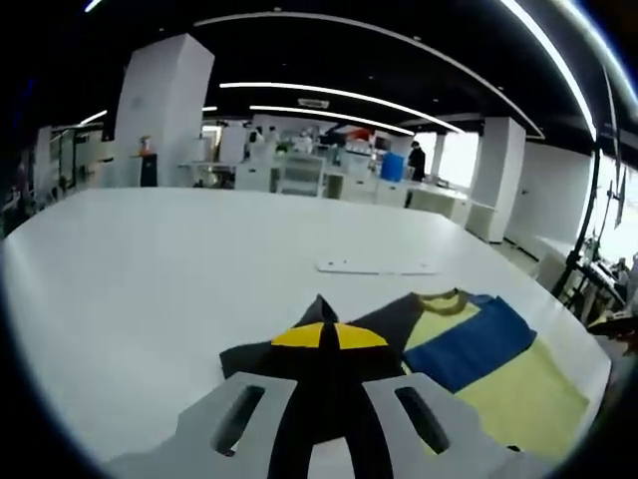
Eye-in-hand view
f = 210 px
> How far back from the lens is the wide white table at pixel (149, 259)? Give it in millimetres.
The distance between the lens and the wide white table at pixel (149, 259) is 312 mm.
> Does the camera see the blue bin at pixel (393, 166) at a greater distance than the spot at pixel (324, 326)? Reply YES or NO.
YES.
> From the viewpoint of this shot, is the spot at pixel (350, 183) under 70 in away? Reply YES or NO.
NO.
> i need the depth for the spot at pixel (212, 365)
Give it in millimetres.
Relative to the camera, the spot at pixel (212, 365) sits at a depth of 175 mm.
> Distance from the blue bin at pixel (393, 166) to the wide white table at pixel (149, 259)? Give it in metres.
A string stretched from the wide white table at pixel (149, 259) to the blue bin at pixel (393, 166) would measure 2.66 m.
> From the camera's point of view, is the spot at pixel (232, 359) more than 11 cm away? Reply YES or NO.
YES.
